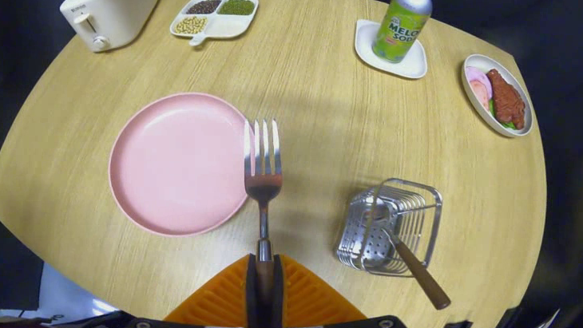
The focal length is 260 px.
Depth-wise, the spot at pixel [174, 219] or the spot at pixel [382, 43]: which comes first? The spot at pixel [174, 219]
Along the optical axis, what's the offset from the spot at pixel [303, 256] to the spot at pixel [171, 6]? 14.4 cm
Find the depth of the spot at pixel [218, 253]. 29.3 cm
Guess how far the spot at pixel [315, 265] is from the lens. 29.5 cm
